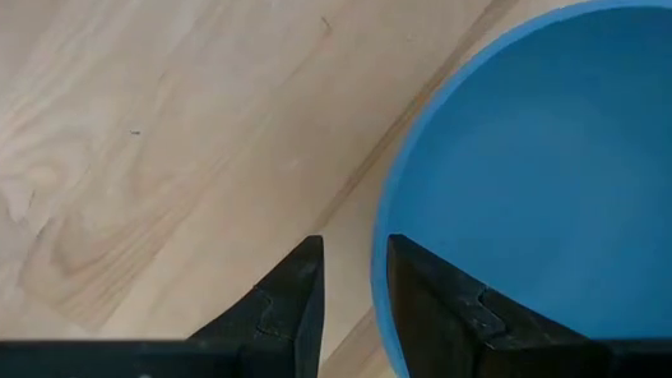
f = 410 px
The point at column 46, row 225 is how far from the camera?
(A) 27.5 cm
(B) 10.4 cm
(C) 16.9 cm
C
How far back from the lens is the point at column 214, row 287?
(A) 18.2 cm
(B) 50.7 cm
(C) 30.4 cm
A
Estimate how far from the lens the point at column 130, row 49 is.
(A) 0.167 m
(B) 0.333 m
A
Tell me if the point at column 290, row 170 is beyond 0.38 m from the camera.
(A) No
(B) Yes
A
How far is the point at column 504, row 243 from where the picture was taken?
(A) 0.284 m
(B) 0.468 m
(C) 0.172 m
C
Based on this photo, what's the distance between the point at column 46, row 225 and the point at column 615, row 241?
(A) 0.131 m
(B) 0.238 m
B
